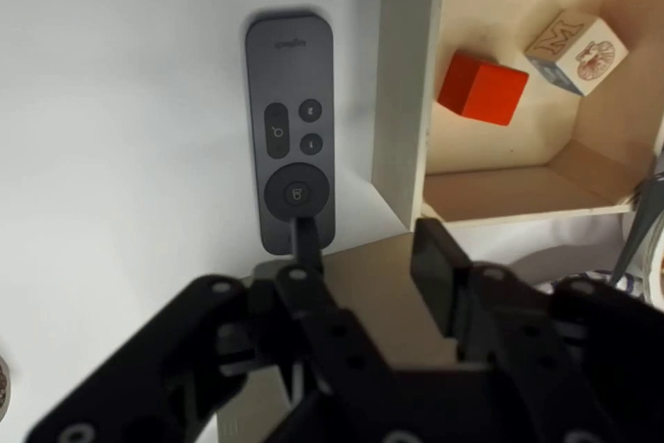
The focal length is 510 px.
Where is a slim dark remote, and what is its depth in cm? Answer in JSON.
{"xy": [290, 80], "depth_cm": 26.9}
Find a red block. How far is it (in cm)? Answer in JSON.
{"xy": [484, 89], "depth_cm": 26.0}
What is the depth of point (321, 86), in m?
0.27
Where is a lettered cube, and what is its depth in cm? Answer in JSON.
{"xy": [579, 52], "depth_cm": 25.8}
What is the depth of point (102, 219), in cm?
29.5
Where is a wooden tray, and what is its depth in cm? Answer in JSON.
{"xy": [404, 80], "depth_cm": 24.7}
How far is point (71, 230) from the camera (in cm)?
29.5
